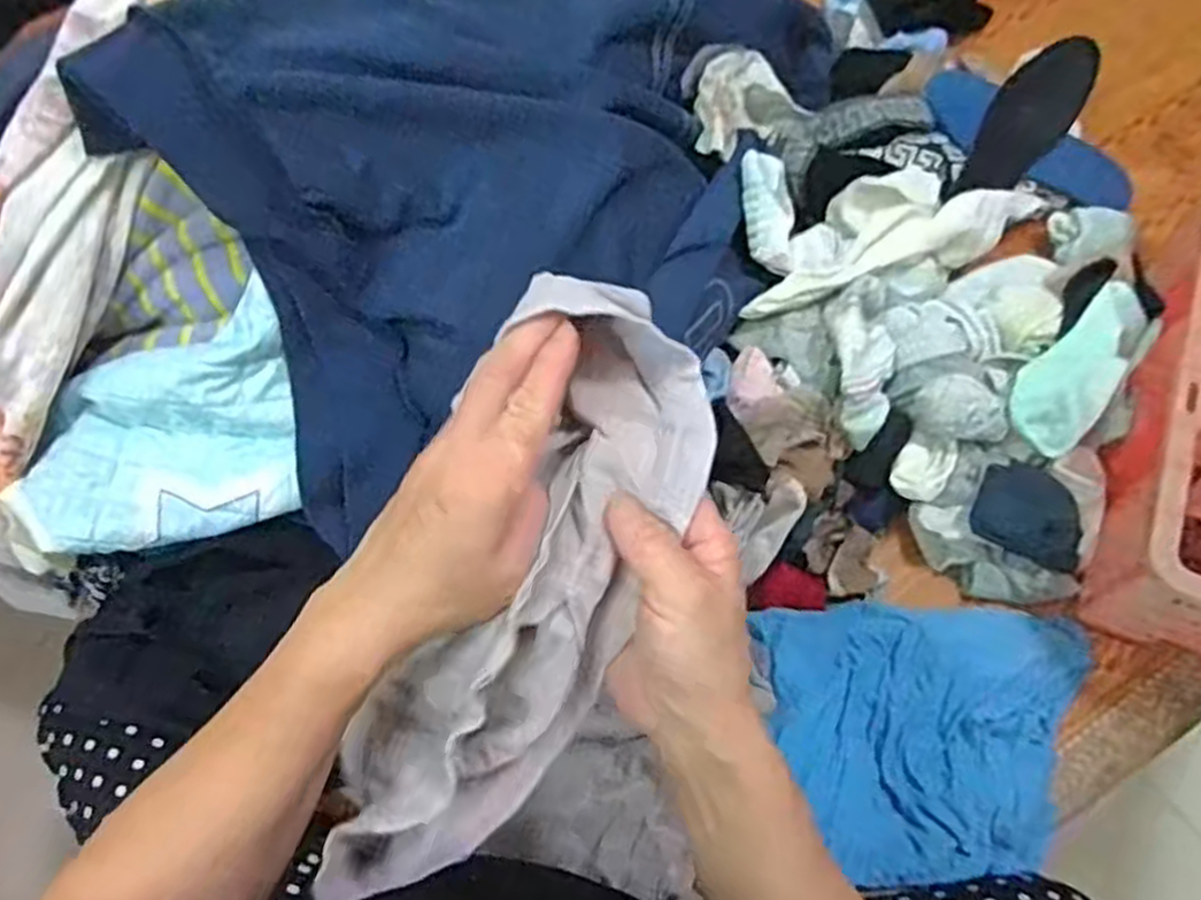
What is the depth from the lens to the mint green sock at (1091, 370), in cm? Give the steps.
Edges: (1019, 437), (1145, 311)
Actual size across the line of sight: about 15.7 cm
Apparent size = sqrt((1145 - 1019)^2 + (437 - 311)^2) = 178 px
Focal length: about 830 px
Depth = focal length * actual size / apparent size = 830 * 15.7 / 178 = 73.2 cm
